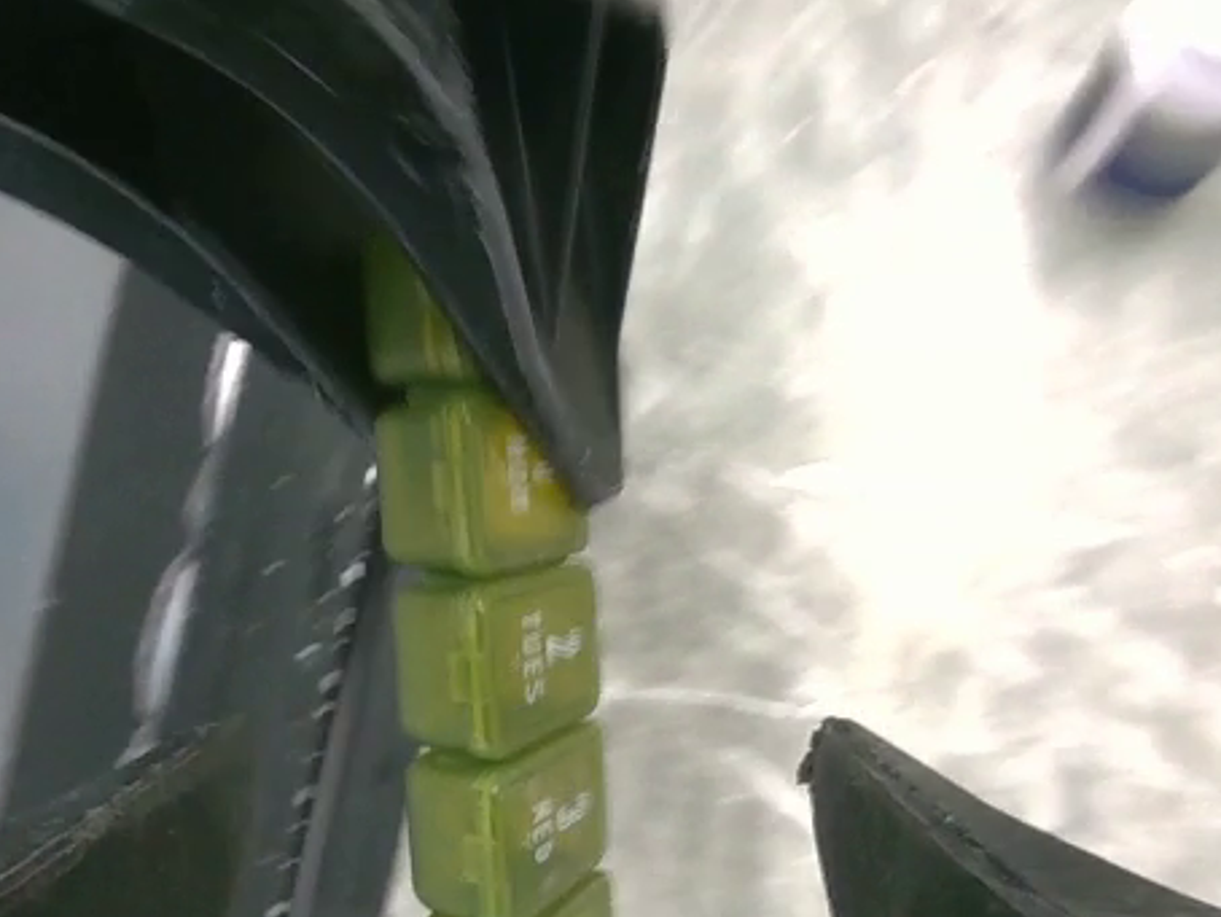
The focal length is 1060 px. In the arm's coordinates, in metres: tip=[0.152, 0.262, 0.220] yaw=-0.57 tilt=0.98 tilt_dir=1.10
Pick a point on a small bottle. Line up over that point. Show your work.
Small bottle: pixel (1208, 52)
Where the gripper would land: (569, 739)
Error right in the picture ≈ 0.155 m
Error up in the picture ≈ 0.180 m
Picture right, in the arm's axes = (cos(yaw), sin(yaw)) = (cos(-0.57), sin(-0.57)) = (0.842, -0.540)
Picture up, in the arm's axes = (-sin(yaw), cos(yaw)) = (0.540, 0.842)
Move = error right · picture right + error up · picture up = 0.155 · (0.842, -0.540) + 0.180 · (0.540, 0.842) = (0.228, 0.068) m
New position = tip + move = (0.152, 0.262) + (0.228, 0.068) = (0.380, 0.330) m
Distance to move = √(0.228² + 0.068²) = 0.238 m
Lined up before moving (within 0.02 m)? 0.238 ≥ 0.02, so no
